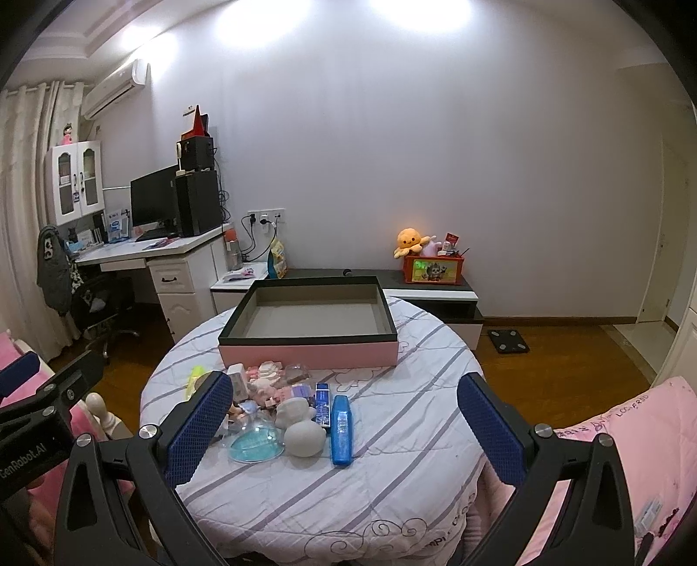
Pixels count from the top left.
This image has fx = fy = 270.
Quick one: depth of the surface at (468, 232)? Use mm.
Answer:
1499 mm
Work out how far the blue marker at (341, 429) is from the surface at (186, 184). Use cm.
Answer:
146.9 cm
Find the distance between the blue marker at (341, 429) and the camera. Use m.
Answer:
0.289 m
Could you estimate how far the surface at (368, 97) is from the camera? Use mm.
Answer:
1220 mm
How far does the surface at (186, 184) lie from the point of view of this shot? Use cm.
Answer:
119.6 cm
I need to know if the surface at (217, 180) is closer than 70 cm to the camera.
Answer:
no
